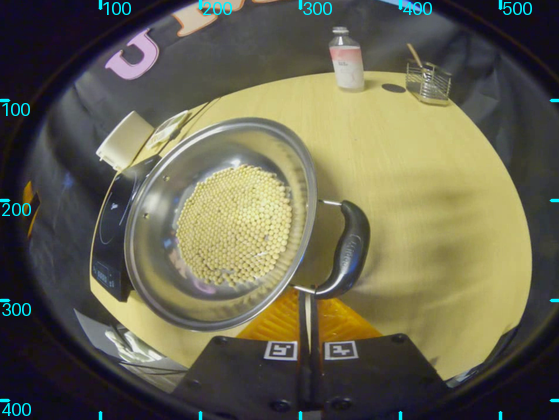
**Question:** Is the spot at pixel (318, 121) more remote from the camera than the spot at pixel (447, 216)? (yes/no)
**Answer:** Yes

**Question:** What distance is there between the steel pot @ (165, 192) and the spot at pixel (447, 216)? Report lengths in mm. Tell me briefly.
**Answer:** 407 millimeters or so.

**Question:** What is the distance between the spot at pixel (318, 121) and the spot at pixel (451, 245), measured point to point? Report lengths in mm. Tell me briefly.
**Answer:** Estimated: 294 millimeters.

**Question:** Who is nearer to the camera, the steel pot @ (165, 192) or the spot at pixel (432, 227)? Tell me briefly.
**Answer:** Looks like the spot at pixel (432, 227).

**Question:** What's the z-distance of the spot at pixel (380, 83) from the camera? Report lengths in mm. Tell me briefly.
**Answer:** Roughly 307 millimeters.

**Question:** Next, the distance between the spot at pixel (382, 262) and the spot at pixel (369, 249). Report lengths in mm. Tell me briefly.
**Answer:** Just about 22 millimeters.

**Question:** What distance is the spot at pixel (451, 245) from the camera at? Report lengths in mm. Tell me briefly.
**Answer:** Roughly 139 millimeters.

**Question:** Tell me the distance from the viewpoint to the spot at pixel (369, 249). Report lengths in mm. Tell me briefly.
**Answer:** The depth is 175 millimeters.

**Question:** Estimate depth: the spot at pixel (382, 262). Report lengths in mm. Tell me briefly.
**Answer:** Roughly 164 millimeters.

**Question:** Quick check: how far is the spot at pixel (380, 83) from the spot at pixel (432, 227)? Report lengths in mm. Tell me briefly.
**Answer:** I'd say 406 millimeters.

